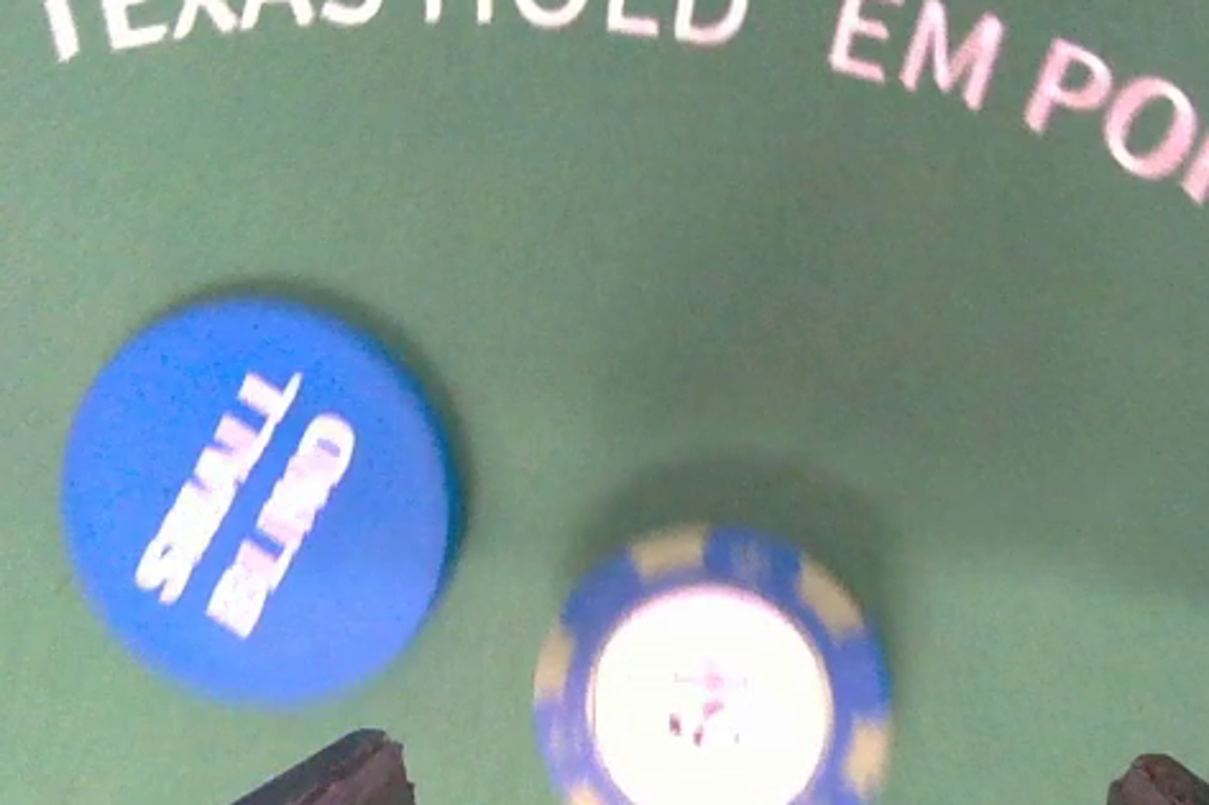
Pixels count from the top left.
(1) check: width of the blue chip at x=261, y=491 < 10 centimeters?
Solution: Yes.
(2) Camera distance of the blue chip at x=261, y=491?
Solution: It's about 11.8 centimeters away.
